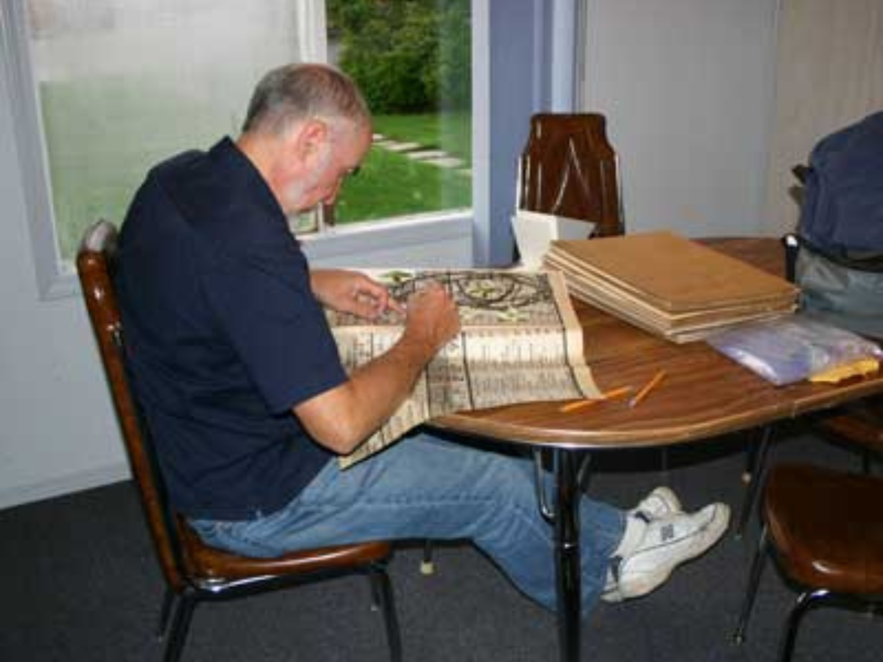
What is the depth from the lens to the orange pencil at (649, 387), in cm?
140.7
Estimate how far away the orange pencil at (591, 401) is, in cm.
137.6
